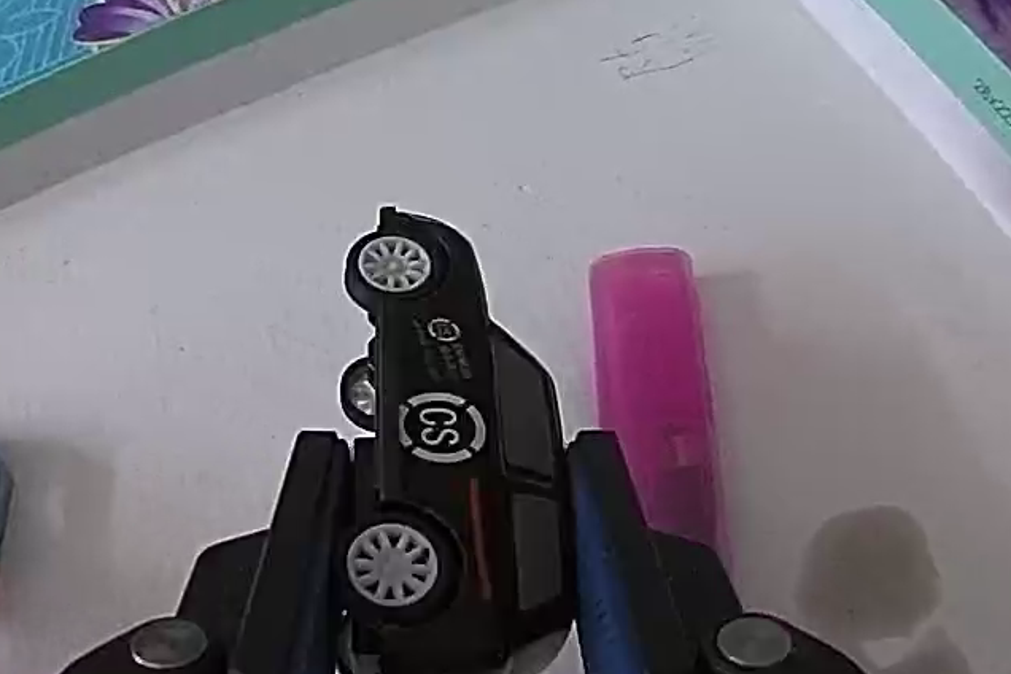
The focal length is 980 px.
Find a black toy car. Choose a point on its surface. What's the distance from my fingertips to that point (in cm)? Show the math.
Where the fingertips would meet: pixel (453, 479), depth ≈ 12.9 cm
Black toy car: pixel (453, 542), depth ≈ 10.3 cm
Forward = object depth - fingertip depth = 10.3 - 12.9 = -2.6 cm
Right of the fingertips ≈ 0.0 cm
Down from the fingertips ≈ 0.0 cm
Straight-line distance = √(forward² + right² + down²) = √((-2.6)² + 0.0² + 0.0²) = 2.6 cm
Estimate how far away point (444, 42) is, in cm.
24.3
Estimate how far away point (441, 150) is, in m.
0.220
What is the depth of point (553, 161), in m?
0.211
